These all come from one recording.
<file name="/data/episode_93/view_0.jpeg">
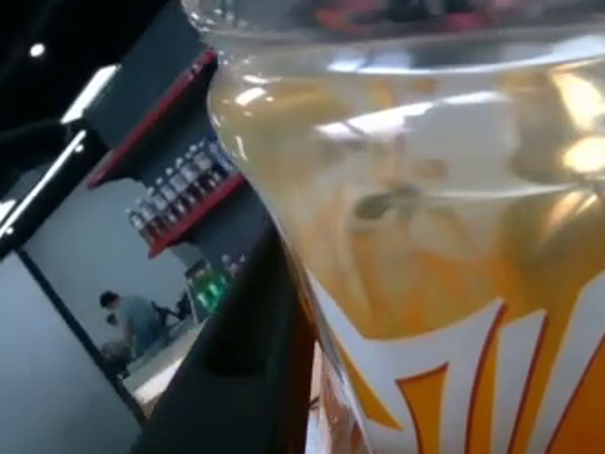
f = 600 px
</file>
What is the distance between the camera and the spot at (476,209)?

0.070 meters

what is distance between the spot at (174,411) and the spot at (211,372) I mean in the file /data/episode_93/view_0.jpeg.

0.007 meters

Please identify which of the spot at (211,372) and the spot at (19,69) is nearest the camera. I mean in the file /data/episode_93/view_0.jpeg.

The spot at (211,372)

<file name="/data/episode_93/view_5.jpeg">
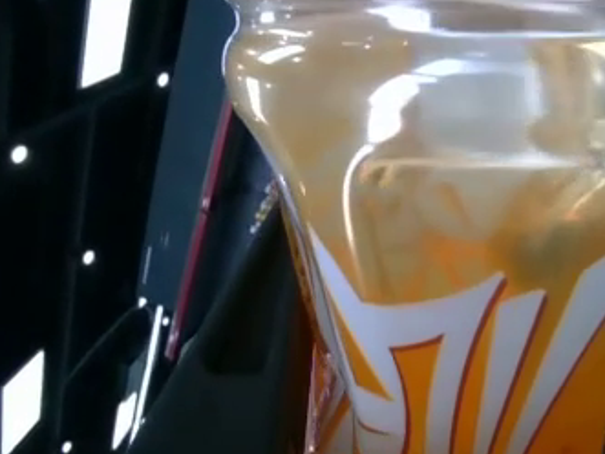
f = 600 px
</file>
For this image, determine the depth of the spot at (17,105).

2.992 meters

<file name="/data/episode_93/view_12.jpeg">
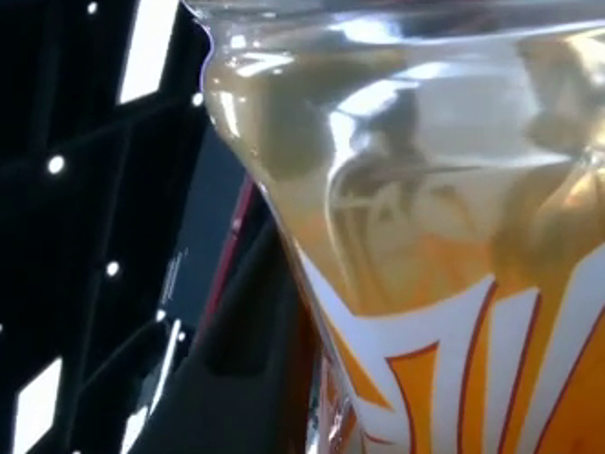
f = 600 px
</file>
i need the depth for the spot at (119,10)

3.037 meters

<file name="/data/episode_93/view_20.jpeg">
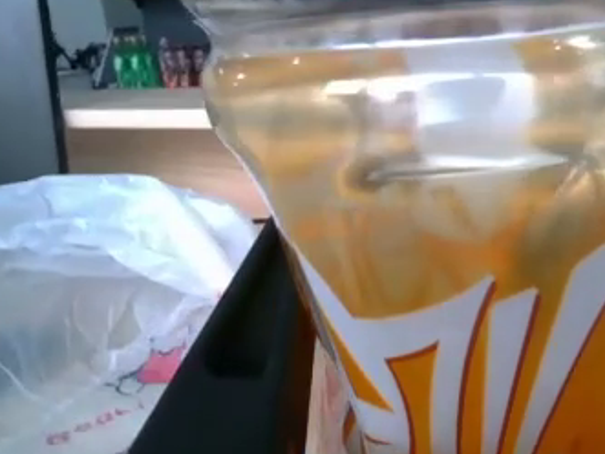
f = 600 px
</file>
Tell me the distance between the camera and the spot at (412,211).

0.073 meters

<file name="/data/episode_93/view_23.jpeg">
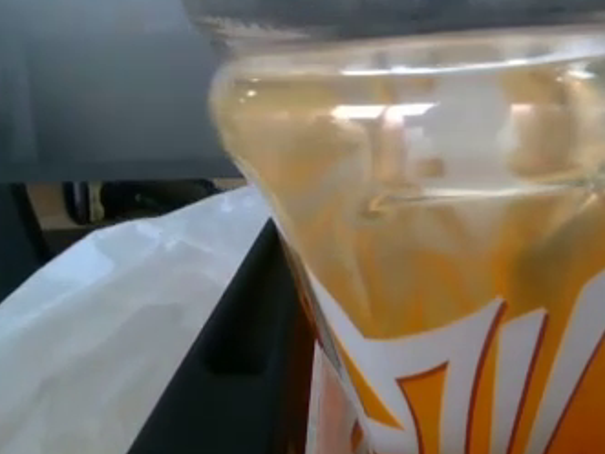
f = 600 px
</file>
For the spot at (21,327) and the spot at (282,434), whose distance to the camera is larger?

The spot at (21,327)

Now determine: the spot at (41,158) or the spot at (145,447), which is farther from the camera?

The spot at (41,158)

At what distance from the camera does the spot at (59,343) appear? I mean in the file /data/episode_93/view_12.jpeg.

3.768 meters

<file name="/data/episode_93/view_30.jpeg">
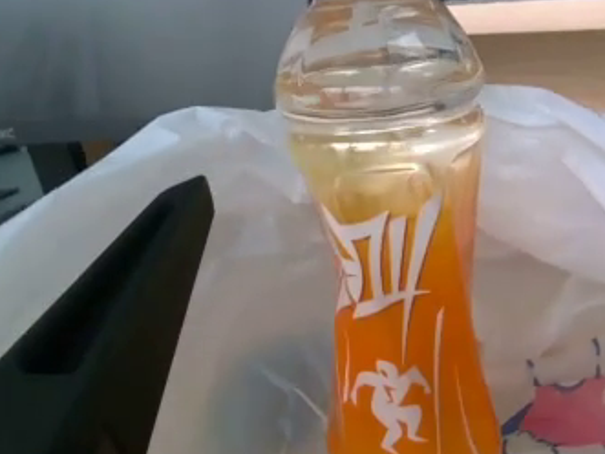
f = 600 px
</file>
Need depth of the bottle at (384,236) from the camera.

0.179 meters

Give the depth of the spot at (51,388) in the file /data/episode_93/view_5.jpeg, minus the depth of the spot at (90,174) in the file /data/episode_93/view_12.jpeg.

0.685 meters

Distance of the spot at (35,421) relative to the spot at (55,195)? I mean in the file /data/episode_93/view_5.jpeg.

1.556 meters

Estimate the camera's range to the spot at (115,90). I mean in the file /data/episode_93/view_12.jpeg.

3.251 meters

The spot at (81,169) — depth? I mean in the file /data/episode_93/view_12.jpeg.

3.320 meters

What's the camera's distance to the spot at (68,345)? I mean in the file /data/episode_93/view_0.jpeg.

0.711 meters

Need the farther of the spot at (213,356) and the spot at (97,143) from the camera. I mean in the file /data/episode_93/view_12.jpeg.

The spot at (97,143)

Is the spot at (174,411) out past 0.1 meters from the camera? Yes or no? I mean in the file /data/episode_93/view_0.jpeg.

No

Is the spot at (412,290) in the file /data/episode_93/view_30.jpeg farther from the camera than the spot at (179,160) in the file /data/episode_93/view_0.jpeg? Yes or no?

No

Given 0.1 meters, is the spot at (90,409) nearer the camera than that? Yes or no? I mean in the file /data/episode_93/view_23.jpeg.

No

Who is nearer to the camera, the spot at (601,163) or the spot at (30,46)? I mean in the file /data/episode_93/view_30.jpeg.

The spot at (601,163)

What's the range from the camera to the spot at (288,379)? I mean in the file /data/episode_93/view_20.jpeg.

0.084 meters

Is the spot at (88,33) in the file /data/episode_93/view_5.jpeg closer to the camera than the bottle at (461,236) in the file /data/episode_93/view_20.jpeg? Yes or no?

No

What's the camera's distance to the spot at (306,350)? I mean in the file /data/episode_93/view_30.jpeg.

0.288 meters

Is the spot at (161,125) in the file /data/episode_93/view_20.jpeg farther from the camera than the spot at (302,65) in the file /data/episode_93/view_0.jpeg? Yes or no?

Yes

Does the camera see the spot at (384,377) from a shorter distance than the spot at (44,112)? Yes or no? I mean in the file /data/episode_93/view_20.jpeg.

Yes

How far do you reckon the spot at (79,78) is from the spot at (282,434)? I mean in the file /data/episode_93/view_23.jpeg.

0.434 meters

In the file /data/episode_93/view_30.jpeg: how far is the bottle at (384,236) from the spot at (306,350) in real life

0.124 meters

